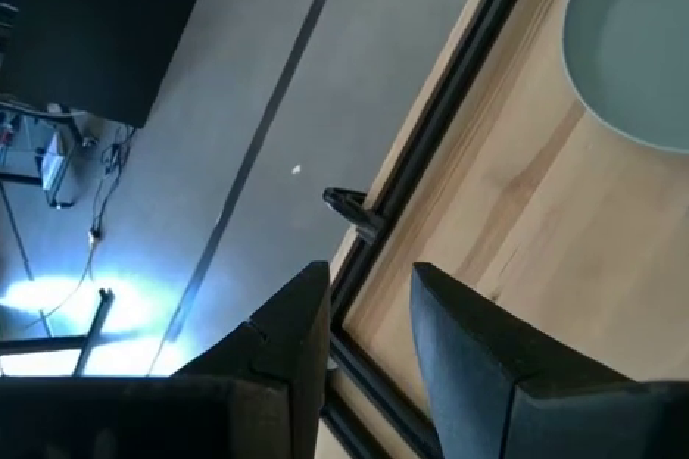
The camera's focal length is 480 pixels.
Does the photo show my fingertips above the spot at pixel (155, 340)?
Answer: Yes.
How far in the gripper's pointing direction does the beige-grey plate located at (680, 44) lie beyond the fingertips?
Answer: 0.232 m from the fingertips.
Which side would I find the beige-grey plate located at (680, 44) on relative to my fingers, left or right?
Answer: Right!
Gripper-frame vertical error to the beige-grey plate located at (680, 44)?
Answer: Go 0.046 m up.
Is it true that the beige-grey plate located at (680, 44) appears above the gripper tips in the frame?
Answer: Yes.
